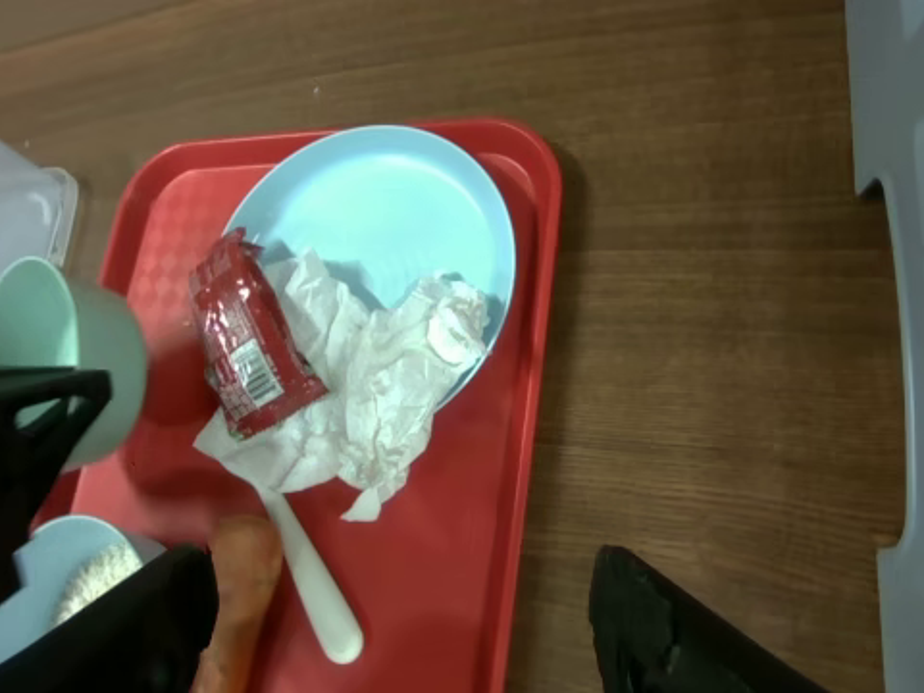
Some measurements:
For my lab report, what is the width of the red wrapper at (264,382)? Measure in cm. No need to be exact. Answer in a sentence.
For the red wrapper at (264,382), the width is 5cm.
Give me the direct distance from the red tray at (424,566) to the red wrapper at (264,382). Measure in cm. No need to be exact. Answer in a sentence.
The direct distance between the red tray at (424,566) and the red wrapper at (264,382) works out to 12cm.
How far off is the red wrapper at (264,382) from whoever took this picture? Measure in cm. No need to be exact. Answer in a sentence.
From where the picture was taken, the red wrapper at (264,382) is about 32cm away.
